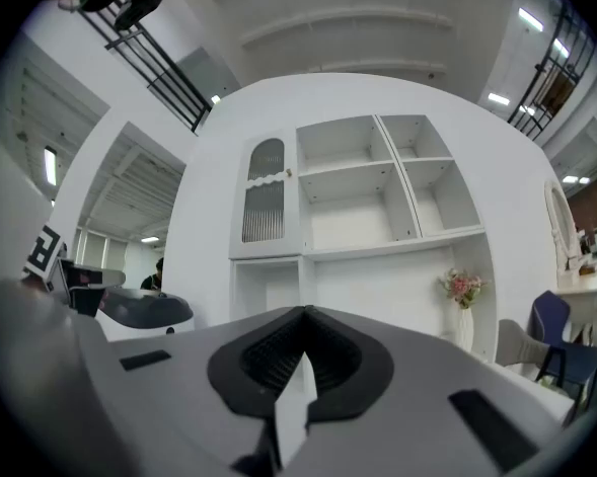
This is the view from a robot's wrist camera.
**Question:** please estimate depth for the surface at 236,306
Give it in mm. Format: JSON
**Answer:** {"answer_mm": 537}

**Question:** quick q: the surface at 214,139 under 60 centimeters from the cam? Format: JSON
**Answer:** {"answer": false}

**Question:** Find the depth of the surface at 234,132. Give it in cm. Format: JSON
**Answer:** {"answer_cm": 122.5}

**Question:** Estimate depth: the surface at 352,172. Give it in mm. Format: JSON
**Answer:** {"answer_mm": 566}

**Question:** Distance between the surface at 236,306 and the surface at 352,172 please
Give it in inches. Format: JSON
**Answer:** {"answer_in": 27.3}

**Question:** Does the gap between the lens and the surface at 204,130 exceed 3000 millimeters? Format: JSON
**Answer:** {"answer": false}

